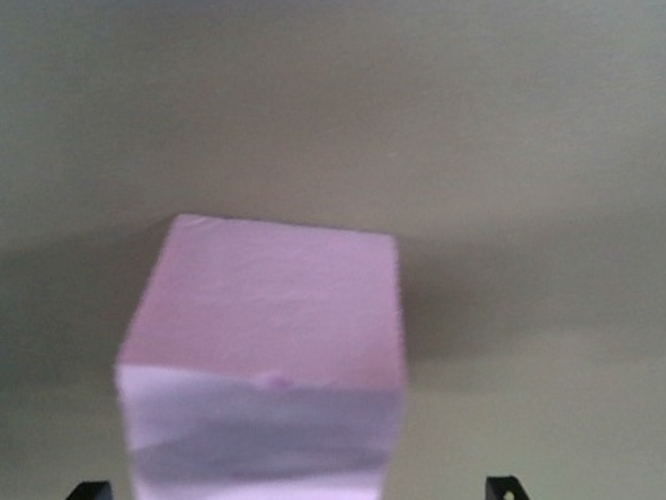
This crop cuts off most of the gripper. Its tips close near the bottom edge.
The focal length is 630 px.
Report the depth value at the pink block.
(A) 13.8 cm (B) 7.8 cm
A
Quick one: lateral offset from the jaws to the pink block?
left: 0.7 cm
